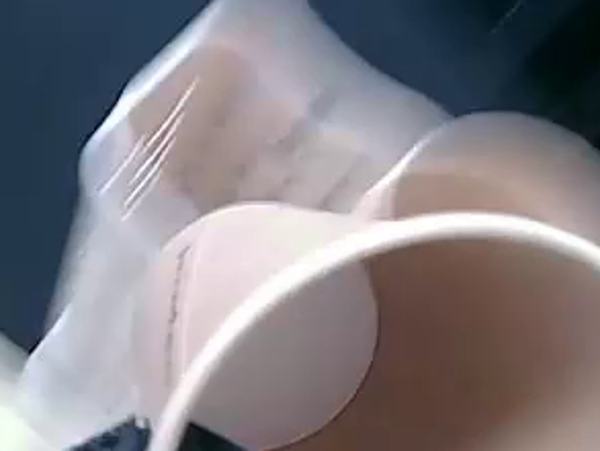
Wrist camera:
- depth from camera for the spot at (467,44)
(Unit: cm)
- 50 cm
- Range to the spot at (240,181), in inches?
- 16 in
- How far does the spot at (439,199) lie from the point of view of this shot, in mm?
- 458 mm
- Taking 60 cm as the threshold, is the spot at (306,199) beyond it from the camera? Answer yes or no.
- no
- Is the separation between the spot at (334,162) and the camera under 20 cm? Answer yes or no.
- no
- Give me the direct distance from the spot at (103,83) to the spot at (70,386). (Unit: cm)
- 14 cm
